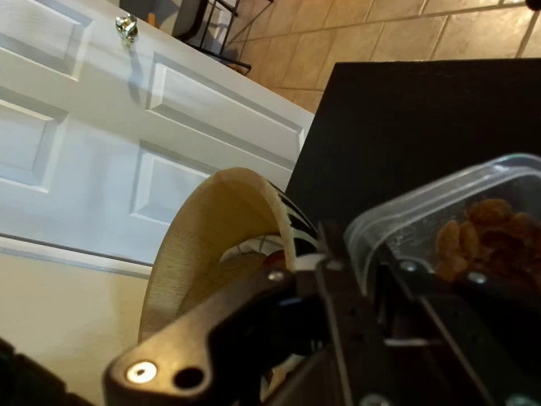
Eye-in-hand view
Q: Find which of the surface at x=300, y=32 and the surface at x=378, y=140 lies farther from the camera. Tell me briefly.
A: Probably the surface at x=300, y=32.
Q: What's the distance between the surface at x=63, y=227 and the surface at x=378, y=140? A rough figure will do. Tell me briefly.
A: Approximately 27 in.
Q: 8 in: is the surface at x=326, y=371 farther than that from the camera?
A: no
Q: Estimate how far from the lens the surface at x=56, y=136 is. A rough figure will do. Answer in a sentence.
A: I'd say 37 in.
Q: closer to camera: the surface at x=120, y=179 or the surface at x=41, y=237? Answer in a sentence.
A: The surface at x=41, y=237 is the nearer one.
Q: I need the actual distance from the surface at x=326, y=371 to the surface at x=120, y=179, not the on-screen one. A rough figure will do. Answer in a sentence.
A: It's about 39 in.
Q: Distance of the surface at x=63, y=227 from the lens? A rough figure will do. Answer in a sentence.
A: That's 35 in.
